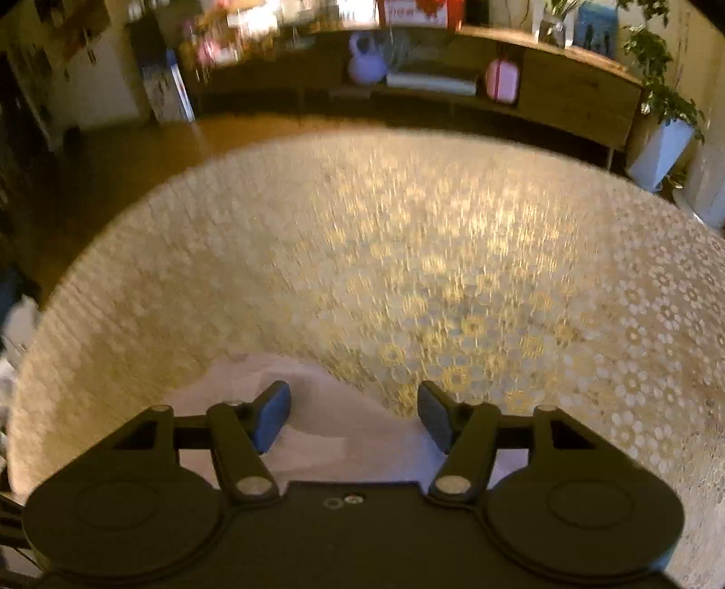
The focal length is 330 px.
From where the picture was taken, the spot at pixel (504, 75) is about 38.8 in away.
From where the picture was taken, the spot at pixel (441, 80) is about 46.6 in away.
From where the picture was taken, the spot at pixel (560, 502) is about 1.7 in away.
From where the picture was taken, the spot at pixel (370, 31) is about 43.5 in away.
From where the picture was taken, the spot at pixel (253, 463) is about 2.5 in away.
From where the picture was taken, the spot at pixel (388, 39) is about 45.0 in away.
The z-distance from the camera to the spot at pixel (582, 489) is 1.8 in.
